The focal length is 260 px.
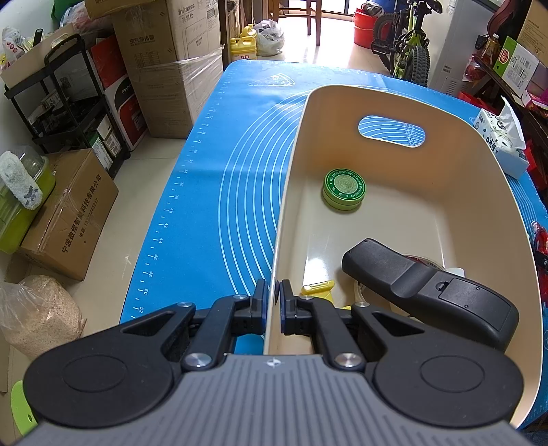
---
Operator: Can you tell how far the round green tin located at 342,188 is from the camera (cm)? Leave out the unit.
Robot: 27.2
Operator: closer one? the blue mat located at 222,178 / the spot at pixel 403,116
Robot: spot at pixel 403,116
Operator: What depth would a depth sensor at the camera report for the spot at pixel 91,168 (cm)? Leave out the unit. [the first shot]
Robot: 67.8
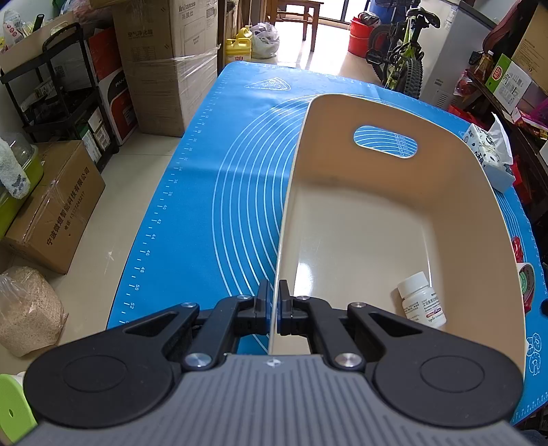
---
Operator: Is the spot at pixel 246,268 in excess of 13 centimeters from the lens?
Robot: yes
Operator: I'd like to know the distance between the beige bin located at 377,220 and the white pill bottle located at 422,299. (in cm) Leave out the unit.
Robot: 11.6
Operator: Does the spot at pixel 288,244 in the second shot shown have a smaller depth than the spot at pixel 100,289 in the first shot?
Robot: yes
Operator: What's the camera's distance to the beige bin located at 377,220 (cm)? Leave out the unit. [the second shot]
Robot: 29.5
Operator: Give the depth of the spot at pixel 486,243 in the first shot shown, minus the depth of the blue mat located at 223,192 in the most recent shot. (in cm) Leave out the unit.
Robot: -11.2
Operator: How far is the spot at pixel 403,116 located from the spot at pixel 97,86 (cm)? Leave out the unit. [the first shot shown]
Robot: 95.5
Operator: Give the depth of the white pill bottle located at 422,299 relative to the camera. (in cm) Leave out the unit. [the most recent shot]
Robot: 21.0
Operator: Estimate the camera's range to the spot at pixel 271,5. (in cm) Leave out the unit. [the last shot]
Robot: 132.5
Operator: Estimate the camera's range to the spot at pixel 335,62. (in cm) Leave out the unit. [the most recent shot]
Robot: 159.7
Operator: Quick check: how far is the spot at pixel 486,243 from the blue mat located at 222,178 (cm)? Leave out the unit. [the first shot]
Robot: 30.3
